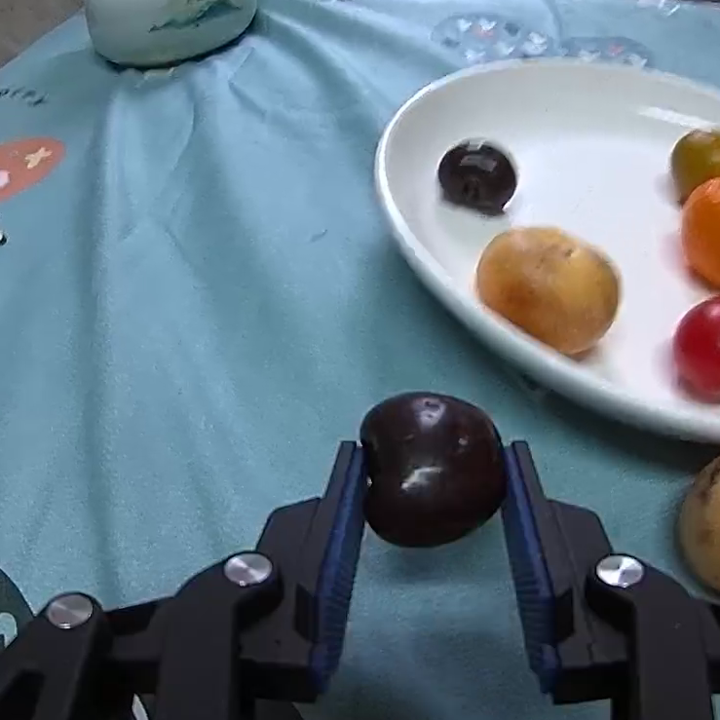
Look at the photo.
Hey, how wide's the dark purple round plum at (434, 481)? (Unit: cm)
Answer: It measures about 2.7 cm.
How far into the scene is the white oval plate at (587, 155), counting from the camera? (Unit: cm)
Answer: Somewhere near 29.5 cm.
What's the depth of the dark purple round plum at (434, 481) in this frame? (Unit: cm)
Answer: Somewhere near 10.7 cm.
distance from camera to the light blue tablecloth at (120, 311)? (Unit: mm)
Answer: The depth is 202 mm.
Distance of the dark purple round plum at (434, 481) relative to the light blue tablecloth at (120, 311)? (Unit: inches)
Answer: Somewhere around 6.0 in.
